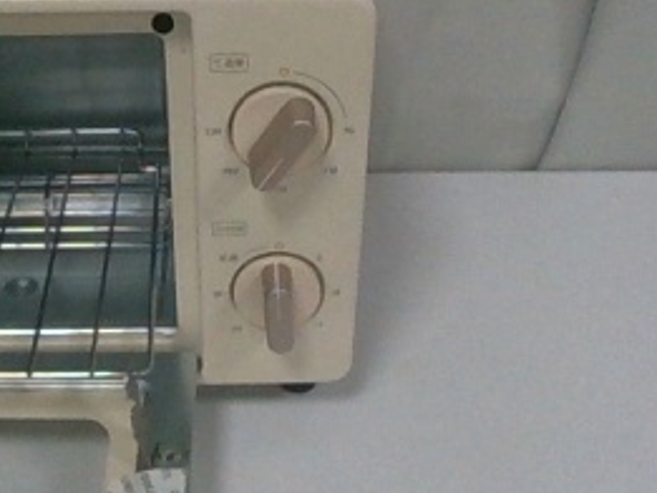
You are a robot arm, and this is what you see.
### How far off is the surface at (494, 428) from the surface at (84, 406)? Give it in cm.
18.0 cm

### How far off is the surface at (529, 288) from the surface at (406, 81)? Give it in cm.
13.6 cm

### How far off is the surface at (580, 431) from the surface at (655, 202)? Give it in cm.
20.4 cm

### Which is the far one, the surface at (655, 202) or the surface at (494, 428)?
the surface at (655, 202)

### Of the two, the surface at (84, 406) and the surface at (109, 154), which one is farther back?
the surface at (109, 154)

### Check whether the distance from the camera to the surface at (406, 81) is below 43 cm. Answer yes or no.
no

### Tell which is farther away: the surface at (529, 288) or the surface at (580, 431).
the surface at (529, 288)

